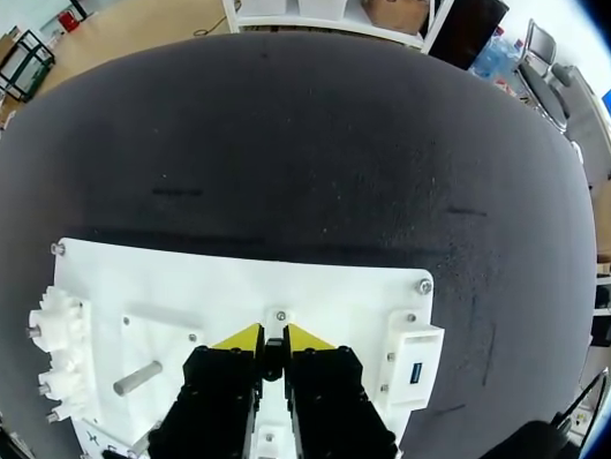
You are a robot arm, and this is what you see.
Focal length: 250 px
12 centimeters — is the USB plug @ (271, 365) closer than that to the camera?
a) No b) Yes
b
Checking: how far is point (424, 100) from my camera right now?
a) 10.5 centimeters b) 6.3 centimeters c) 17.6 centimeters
c
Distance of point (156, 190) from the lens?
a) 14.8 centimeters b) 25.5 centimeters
a
